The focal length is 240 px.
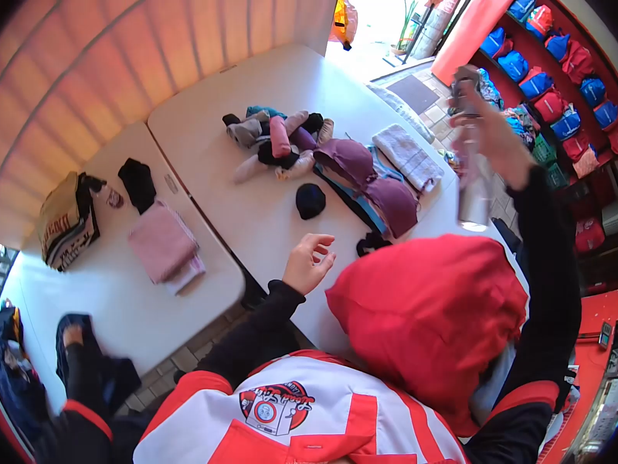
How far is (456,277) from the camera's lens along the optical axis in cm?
26.7

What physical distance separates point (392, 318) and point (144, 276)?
0.54 m

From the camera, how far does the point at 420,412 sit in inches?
7.32

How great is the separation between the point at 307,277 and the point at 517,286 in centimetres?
35.8

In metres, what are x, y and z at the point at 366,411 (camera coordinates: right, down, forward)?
(0.059, 0.184, 0.187)

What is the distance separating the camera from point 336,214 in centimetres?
62.0

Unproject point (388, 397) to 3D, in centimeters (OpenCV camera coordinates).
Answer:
(8.9, 18.5, 20.7)

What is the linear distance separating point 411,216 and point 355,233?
16.4 cm

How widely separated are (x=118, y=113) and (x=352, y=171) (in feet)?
2.67

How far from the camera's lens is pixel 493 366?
30.7 cm

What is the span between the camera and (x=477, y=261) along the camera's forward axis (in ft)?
0.89

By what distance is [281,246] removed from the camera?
23.01 inches

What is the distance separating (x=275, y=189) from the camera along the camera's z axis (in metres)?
0.61

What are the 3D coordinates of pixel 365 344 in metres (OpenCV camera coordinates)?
(0.076, 0.151, 0.287)

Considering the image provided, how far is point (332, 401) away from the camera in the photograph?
19.8 centimetres

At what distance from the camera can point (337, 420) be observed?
0.581 feet
